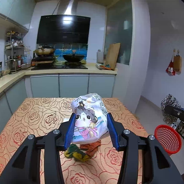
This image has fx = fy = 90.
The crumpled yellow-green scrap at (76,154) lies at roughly 19 cm from the camera.
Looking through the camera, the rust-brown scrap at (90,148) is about 22 cm away.
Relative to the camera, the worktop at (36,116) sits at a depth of 35 cm.
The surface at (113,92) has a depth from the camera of 126 cm.
